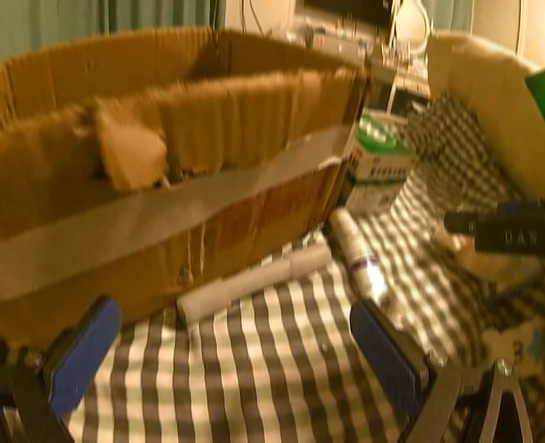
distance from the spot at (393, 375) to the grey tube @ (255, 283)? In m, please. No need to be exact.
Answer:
0.13
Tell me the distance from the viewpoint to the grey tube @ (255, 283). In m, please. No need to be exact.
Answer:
0.19
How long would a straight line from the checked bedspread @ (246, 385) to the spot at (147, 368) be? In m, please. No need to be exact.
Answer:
0.06
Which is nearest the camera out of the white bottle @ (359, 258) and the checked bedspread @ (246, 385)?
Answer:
checked bedspread
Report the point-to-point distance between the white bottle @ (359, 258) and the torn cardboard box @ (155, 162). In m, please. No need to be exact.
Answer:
0.18
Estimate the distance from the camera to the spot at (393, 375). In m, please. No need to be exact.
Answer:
0.07
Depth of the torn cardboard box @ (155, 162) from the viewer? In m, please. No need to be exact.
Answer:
0.08
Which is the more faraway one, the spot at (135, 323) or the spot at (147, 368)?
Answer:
spot at (135, 323)
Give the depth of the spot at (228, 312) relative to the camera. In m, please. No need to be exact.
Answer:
0.18
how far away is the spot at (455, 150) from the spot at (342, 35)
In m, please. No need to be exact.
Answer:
1.44
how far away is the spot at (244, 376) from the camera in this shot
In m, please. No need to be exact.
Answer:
0.14
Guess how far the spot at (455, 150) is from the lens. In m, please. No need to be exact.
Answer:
0.39
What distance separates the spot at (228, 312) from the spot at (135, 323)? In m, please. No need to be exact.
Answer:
0.06
